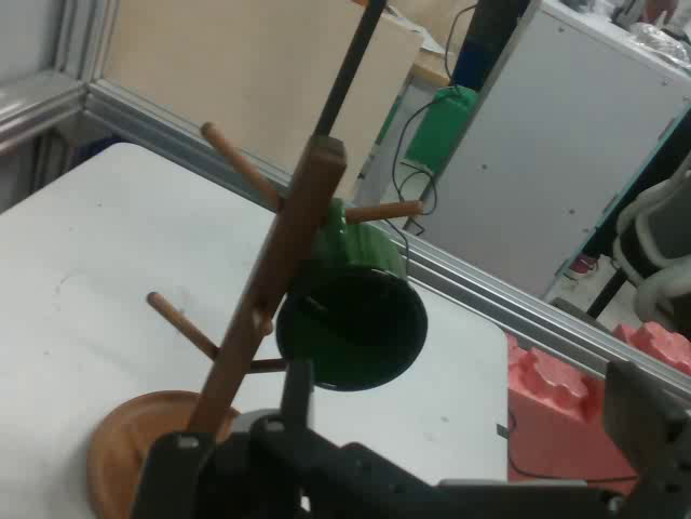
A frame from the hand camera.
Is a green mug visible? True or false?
true
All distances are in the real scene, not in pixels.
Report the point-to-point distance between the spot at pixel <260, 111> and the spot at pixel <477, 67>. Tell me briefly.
Roughly 85 inches in a straight line.
